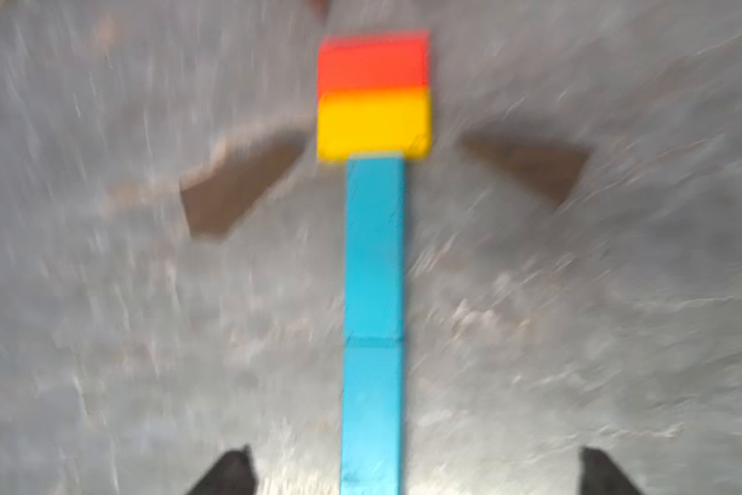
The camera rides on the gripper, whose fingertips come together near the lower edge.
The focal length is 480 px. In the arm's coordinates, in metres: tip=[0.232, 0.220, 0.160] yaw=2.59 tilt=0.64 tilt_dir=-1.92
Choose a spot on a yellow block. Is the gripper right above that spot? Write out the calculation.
Yellow block: at (369, 122)
Spot straight below the gripper: (453, 371)
Error right in the picture ≈ -0.042 m
Error up in the picture ≈ 0.122 m
Picture right, in the arm's axes = (cos(yaw), sin(yaw)) = (cos(2.59), sin(2.59)) = (-0.852, 0.524)
Picture up, in the arm's axes = (-sin(yaw), cos(yaw)) = (-0.524, -0.852)
Move = error right · picture right + error up · picture up = -0.042 · (-0.852, 0.524) + 0.122 · (-0.524, -0.852) = (-0.028, -0.126) m
Target = tip + move = (0.232, 0.220) + (-0.028, -0.126) = (0.204, 0.094) m
Distance to move = √((-0.028)² + (-0.126)²) = 0.129 m
Lined up (within 0.02 m)? 0.129 ≥ 0.02, so no
